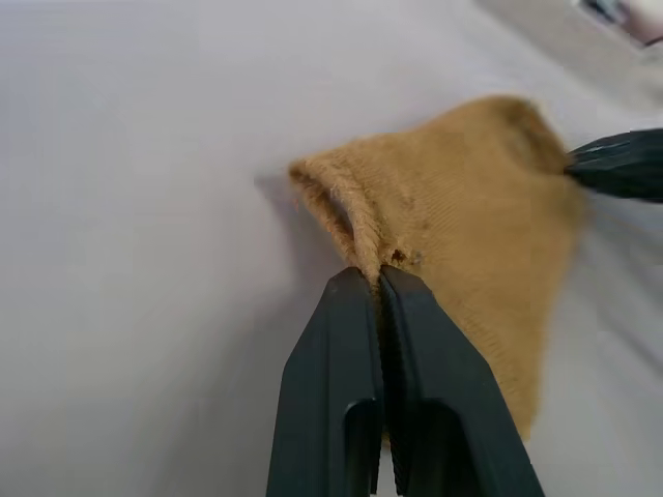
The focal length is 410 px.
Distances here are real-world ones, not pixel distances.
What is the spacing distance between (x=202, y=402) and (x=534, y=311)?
0.355 ft

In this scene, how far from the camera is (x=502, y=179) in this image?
6.61 inches

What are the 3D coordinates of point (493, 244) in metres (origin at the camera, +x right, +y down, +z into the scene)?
(0.057, -0.002, 0.144)

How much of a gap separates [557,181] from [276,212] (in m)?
0.14

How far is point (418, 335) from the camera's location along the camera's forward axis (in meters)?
0.07

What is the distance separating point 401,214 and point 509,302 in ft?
0.16

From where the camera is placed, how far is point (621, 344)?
0.16m

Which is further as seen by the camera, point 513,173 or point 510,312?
point 513,173

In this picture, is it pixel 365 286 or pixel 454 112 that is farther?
pixel 454 112

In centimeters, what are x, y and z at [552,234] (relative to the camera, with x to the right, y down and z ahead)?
(9.1, -0.7, 16.7)

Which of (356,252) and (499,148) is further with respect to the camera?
(499,148)

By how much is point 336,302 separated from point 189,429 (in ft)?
0.12

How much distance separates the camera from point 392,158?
12.7cm

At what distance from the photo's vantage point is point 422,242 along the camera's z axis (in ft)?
0.39

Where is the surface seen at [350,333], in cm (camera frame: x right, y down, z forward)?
(0.3, 1.4, 6.9)

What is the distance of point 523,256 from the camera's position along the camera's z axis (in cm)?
15.0

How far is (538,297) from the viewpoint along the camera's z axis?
14.1 cm

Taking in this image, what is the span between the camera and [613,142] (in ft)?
0.61

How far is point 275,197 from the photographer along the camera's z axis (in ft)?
0.38

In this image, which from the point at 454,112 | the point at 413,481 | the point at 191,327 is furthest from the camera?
the point at 454,112

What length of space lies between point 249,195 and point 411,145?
6.0 centimetres

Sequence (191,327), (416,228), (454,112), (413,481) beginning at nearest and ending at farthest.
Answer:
(413,481), (191,327), (416,228), (454,112)
